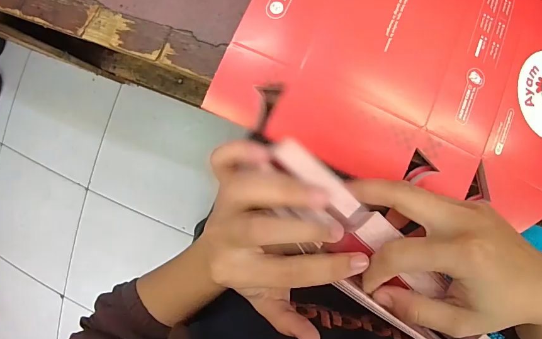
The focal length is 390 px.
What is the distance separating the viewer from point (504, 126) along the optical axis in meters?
0.28

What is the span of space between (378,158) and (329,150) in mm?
38

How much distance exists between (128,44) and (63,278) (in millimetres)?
1094

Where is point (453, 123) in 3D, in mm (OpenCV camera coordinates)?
(147, -36, 287)

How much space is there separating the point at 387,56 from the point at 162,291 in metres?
0.27

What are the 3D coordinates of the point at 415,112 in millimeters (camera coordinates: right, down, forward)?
(114, -44, 288)

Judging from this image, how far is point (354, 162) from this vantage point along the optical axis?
29.1 centimetres

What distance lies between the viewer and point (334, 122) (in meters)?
0.29

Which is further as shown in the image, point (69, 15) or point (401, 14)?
point (69, 15)

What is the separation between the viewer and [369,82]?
28.8 cm

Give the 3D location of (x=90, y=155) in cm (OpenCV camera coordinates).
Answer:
(-56.9, -3.7, 112.4)

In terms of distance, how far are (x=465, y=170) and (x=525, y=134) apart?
0.228 ft

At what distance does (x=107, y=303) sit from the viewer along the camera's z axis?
12.41 inches

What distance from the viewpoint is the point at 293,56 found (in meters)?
0.29

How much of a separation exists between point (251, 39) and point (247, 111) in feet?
0.18

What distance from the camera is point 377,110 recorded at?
0.29 meters

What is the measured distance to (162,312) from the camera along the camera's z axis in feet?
0.97

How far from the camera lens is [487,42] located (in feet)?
0.92

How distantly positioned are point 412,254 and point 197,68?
0.729ft
